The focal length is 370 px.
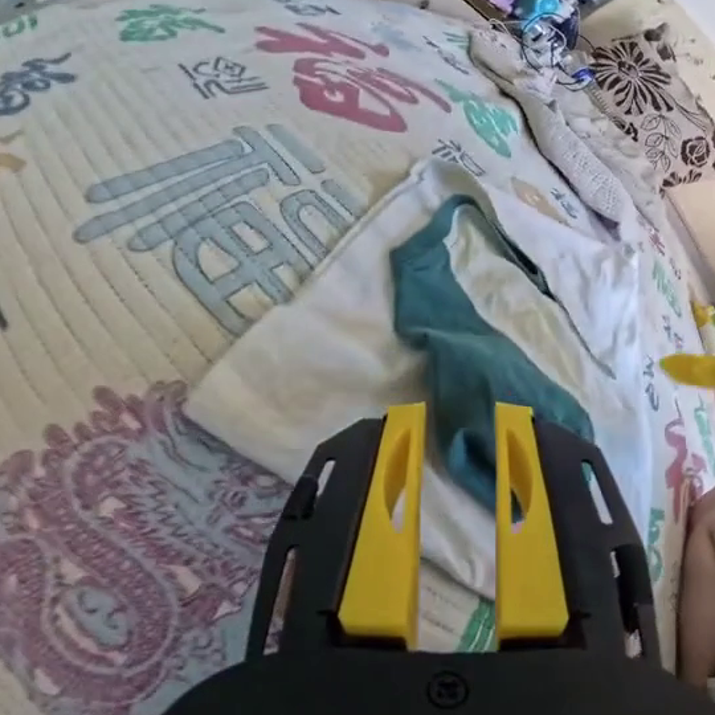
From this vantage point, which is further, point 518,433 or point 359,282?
point 359,282

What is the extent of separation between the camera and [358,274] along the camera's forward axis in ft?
0.809

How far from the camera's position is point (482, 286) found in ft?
0.975

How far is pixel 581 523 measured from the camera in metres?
0.065

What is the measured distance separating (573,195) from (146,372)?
2.276 feet

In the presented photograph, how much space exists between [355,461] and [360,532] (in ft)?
0.076

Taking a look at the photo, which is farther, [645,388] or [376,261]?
[645,388]

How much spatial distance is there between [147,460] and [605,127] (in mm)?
1357

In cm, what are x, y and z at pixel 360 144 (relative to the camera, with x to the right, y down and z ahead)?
(-0.6, -18.9, 30.9)

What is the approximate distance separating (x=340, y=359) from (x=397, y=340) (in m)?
0.043

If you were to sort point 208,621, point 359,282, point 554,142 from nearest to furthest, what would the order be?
1. point 208,621
2. point 359,282
3. point 554,142

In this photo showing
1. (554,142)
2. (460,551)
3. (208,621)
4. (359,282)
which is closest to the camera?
(208,621)

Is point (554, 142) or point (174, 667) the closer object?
point (174, 667)

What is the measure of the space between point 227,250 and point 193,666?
0.208 metres

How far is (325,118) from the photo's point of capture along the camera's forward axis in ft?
0.994

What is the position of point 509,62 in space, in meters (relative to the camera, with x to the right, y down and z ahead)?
(0.285, -0.676, 0.643)

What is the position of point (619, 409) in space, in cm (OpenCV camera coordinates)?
(28.2, 5.4, 33.3)

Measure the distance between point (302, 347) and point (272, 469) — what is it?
68 mm

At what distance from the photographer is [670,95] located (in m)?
0.820

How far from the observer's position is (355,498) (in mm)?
85

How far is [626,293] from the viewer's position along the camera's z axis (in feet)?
1.598

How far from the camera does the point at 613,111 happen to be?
94.7cm

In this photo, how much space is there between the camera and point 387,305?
24.6 cm
